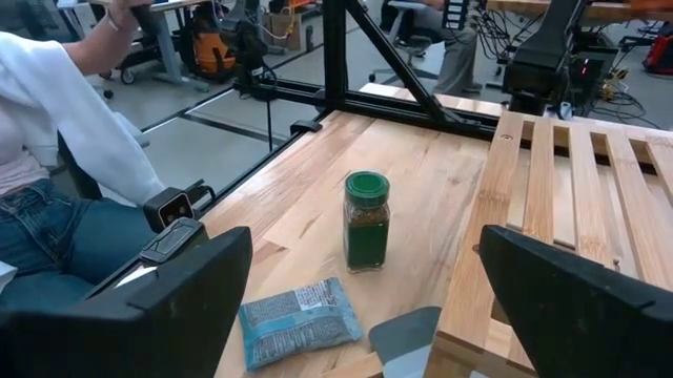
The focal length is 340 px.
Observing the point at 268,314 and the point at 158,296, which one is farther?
the point at 268,314

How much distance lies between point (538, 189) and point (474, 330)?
118 millimetres

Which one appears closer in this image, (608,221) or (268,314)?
(608,221)

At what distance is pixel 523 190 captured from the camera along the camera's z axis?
23.8cm

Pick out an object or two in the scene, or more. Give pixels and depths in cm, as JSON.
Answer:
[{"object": "person", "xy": [100, 147], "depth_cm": 66.6}]

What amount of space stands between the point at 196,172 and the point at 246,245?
1.894m

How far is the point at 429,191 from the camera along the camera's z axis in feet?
1.626

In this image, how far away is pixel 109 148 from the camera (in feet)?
2.229

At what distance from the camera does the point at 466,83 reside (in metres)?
2.427

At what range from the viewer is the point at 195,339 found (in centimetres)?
7.4

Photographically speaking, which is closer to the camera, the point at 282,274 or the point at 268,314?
the point at 268,314

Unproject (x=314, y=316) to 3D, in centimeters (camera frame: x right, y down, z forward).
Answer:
(-1.8, 11.8, 31.5)

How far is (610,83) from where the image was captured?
8.485 ft

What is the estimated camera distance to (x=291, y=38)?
11.432ft

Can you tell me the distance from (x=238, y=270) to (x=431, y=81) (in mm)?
2570

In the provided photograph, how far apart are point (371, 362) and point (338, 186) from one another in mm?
274

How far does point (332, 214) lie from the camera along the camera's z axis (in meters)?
0.460

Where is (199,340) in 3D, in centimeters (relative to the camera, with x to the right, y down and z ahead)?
(-3.0, 3.4, 7.6)
